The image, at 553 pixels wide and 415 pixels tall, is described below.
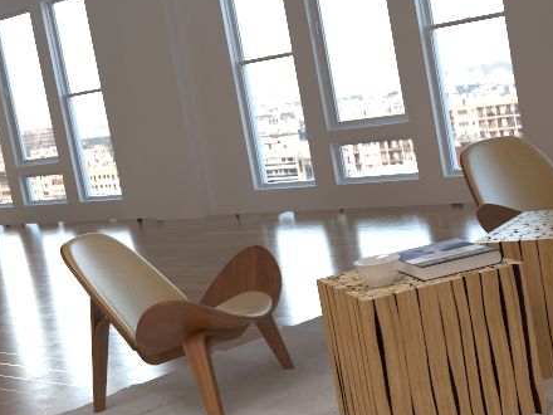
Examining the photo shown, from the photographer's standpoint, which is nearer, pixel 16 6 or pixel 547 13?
pixel 547 13

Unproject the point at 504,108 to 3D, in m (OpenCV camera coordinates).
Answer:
(1.64, -0.71, 8.02)

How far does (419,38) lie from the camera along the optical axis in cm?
831

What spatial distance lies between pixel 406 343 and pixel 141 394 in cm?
163

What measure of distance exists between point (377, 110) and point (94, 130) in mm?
3741

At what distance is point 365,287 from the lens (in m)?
3.63

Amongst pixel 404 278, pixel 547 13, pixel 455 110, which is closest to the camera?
pixel 404 278

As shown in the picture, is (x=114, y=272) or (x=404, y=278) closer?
(x=404, y=278)

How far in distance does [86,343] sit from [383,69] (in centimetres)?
379

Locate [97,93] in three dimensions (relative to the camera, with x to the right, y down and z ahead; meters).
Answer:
(-1.82, -1.16, 11.28)

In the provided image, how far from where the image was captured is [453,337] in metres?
3.53

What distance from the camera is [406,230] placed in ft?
25.0

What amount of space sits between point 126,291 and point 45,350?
64.1 inches

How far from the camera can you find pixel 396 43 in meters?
8.45

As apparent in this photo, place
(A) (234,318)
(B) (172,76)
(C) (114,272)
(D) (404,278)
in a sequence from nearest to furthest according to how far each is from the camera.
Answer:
(D) (404,278) → (A) (234,318) → (C) (114,272) → (B) (172,76)

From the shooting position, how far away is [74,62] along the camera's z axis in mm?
11496

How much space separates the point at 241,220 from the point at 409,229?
2.30 metres

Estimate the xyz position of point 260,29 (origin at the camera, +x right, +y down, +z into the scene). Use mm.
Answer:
(-135, -1532, 9565)

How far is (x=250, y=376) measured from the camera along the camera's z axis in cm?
470

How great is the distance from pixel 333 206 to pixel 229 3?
2.05 meters

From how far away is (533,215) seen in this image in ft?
14.3

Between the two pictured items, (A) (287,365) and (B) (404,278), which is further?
(A) (287,365)

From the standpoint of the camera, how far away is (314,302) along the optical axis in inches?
234
